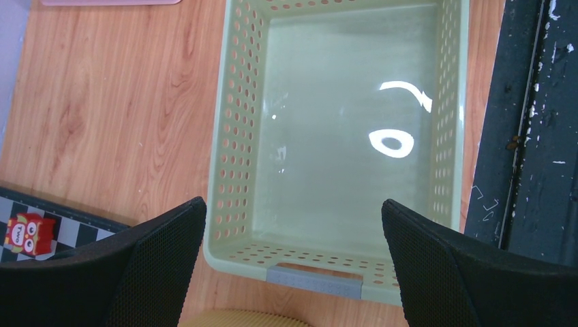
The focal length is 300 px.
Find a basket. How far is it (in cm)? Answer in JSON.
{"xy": [338, 139], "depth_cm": 32.4}
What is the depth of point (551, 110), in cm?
26.7
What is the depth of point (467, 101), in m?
0.288
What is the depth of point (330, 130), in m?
0.327
